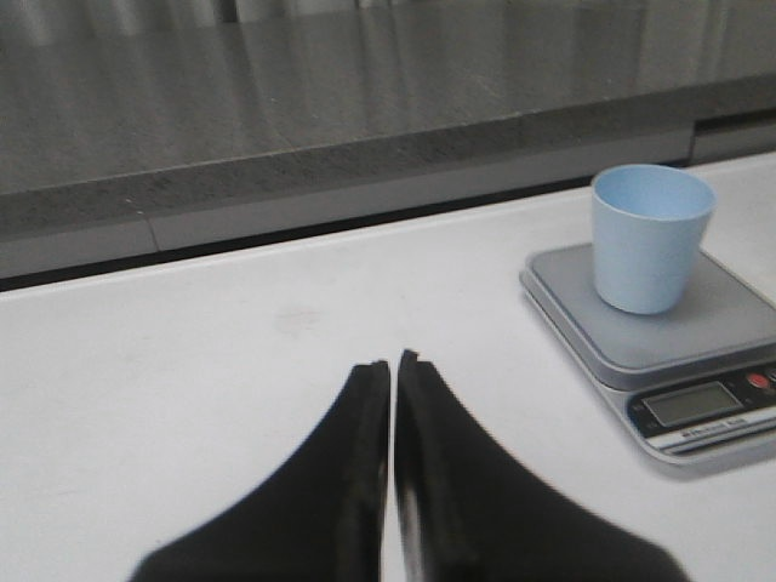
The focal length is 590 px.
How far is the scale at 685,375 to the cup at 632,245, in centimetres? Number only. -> 9.0
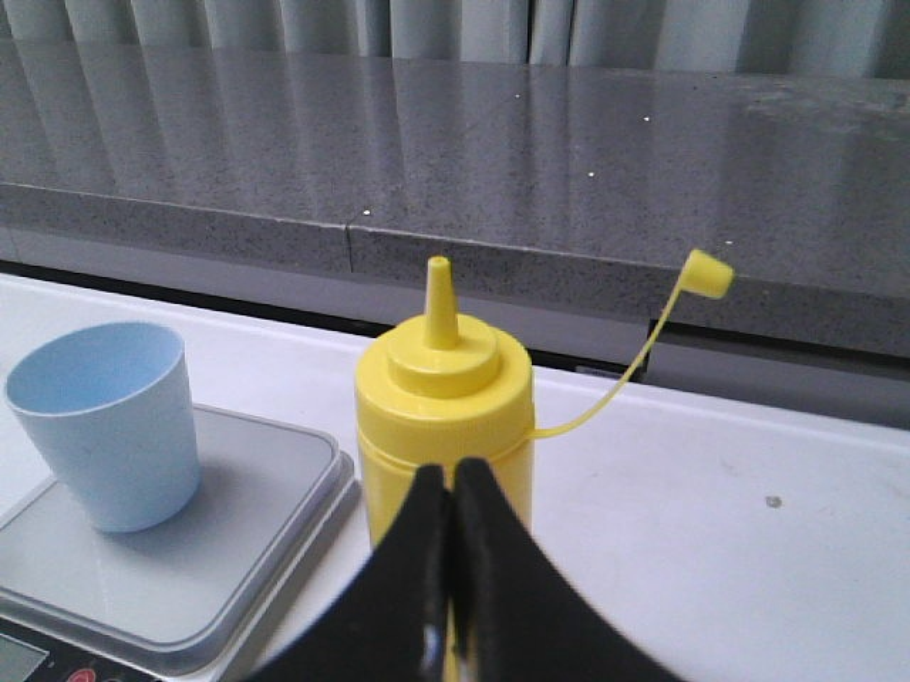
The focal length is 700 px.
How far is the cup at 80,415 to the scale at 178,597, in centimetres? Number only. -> 9.3
